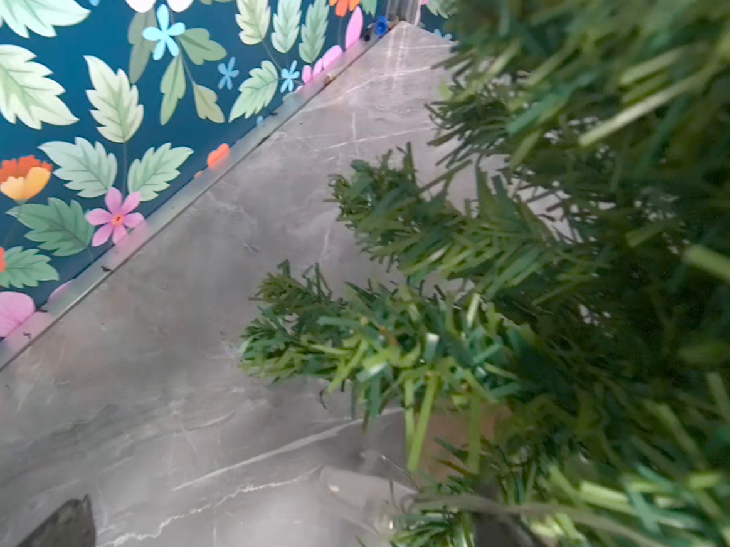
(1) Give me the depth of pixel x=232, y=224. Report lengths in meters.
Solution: Somewhere near 0.401 meters.
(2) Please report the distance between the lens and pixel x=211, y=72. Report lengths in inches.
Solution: It's 15.5 inches away.
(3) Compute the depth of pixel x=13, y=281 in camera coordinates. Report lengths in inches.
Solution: Somewhere near 12.3 inches.
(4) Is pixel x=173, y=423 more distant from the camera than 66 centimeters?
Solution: nope
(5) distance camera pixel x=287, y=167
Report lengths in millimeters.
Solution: The camera is 446 millimeters from pixel x=287, y=167.
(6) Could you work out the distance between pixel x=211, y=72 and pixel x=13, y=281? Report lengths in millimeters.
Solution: Estimated: 255 millimeters.
